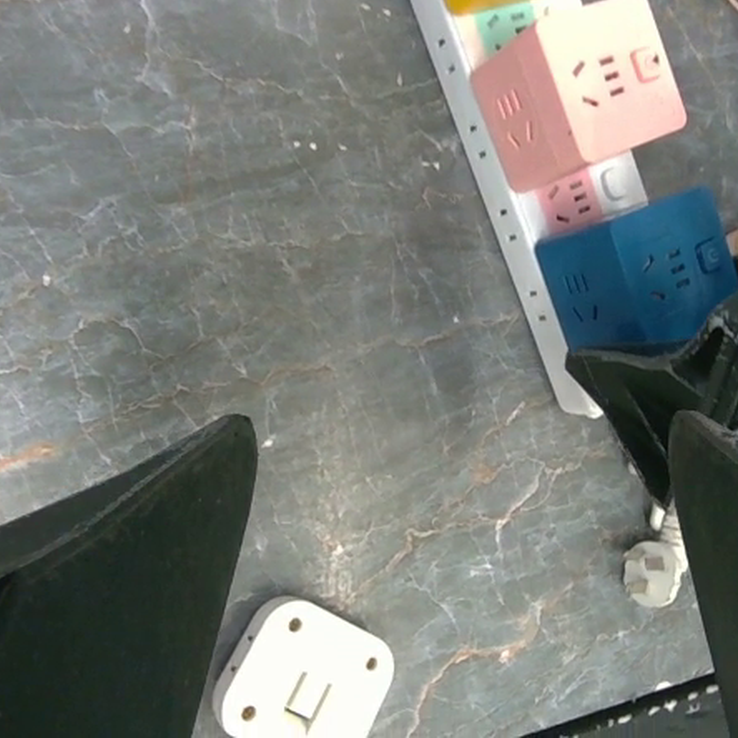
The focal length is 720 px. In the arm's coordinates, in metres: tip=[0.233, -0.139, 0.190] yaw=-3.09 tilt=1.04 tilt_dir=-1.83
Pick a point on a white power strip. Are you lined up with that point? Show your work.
White power strip: pixel (449, 30)
Where the gripper would land if lowered vertically: (271, 416)
Offset right in the image ≈ 0.069 m
Offset up in the image ≈ 0.173 m
Image right, in the arm's axes = (cos(yaw), sin(yaw)) = (cos(-3.09), sin(-3.09)) = (-0.999, -0.052)
Image up, in the arm's axes = (-sin(yaw), cos(yaw)) = (0.052, -0.999)
Move = offset right × image right + offset up × image up = 0.069 × (-0.999, -0.052) + 0.173 × (0.052, -0.999) = (-0.060, -0.176) m
Goal = tip + move = (0.233, -0.139) + (-0.060, -0.176) = (0.173, -0.315) m
Distance to move = √((-0.060)² + (-0.176)²) = 0.186 m
Lined up (within 0.02 m)? 0.186 ≥ 0.02, so no
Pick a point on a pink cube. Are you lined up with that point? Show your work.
Pink cube: pixel (577, 88)
Where the gripper would land if lowered vertically: (271, 416)
Offset right in the image ≈ 0.096 m
Offset up in the image ≈ 0.127 m
Image right, in the arm's axes = (cos(yaw), sin(yaw)) = (cos(-3.09), sin(-3.09)) = (-0.999, -0.052)
Image up, in the arm's axes = (-sin(yaw), cos(yaw)) = (0.052, -0.999)
Move = offset right × image right + offset up × image up = 0.096 × (-0.999, -0.052) + 0.127 × (0.052, -0.999) = (-0.089, -0.132) m
Goal = tip + move = (0.233, -0.139) + (-0.089, -0.132) = (0.144, -0.271) m
Distance to move = √((-0.089)² + (-0.132)²) = 0.159 m
Lined up (within 0.02 m)? 0.159 ≥ 0.02, so no
